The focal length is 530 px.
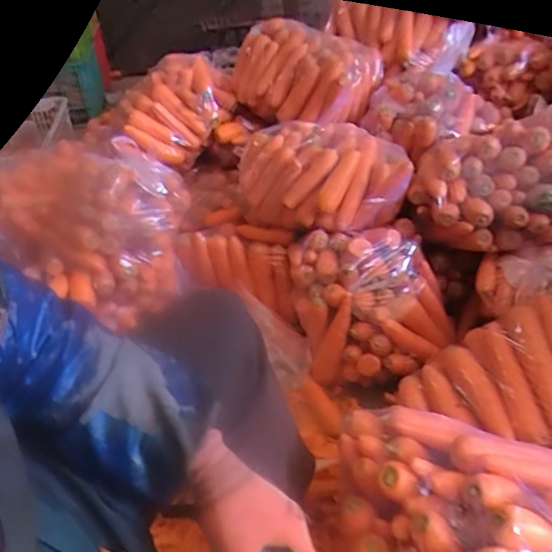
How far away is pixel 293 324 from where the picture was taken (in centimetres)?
115.6

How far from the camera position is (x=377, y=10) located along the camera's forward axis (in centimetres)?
133.5

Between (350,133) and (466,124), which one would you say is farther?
(466,124)

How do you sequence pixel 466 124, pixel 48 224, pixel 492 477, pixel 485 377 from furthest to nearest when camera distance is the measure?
1. pixel 466 124
2. pixel 48 224
3. pixel 485 377
4. pixel 492 477

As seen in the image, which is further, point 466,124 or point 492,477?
point 466,124

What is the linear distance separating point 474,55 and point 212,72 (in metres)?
0.731

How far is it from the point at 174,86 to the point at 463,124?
0.742 m

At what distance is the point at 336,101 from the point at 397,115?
0.173 metres

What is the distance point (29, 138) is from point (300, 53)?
3.415ft

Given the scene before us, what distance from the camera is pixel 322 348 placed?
112.5cm

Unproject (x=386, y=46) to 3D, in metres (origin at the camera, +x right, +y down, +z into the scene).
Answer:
(0.270, -0.564, 1.297)

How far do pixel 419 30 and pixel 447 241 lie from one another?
0.525 meters

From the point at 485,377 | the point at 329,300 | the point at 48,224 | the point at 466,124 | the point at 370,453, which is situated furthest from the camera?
the point at 466,124

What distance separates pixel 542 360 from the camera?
82.5cm

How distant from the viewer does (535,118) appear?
1.271 m

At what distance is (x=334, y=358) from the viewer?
3.665 ft

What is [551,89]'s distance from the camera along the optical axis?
1721mm

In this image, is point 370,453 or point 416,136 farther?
point 416,136

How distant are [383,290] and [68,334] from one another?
783 mm

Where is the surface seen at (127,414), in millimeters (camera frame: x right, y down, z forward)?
(-124, 115, 440)

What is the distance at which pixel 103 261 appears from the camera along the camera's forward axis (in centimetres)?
113.5

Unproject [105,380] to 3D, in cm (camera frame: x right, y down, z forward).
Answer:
(-14.2, 8.7, 44.3)

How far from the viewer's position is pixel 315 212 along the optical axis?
1118mm
